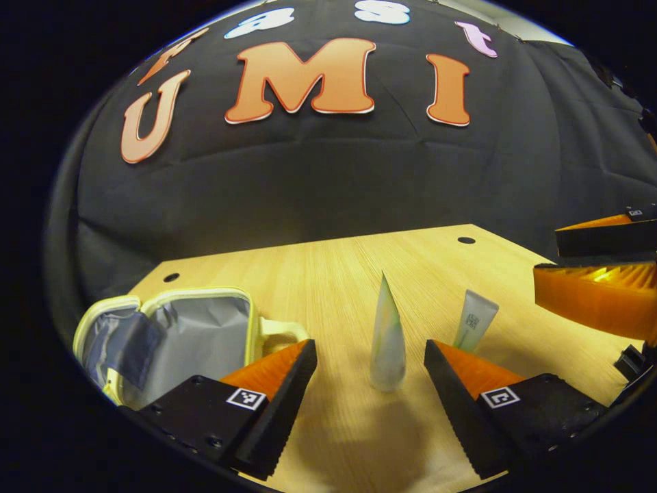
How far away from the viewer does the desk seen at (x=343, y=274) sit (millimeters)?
478 millimeters
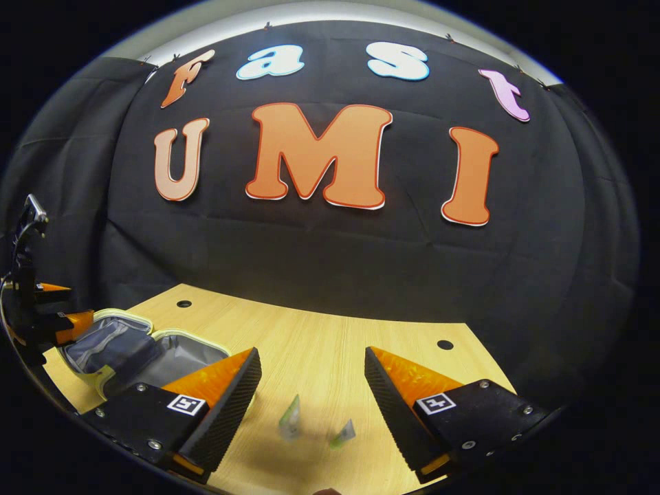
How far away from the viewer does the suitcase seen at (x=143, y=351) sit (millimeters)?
282 millimeters
